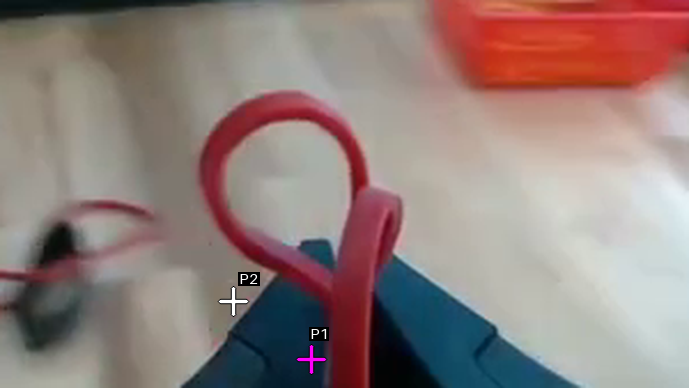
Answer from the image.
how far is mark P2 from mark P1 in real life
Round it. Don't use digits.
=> Twenty-five centimetres.
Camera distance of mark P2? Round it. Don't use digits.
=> Thirty-one centimetres.
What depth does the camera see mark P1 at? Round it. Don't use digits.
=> Seven centimetres.
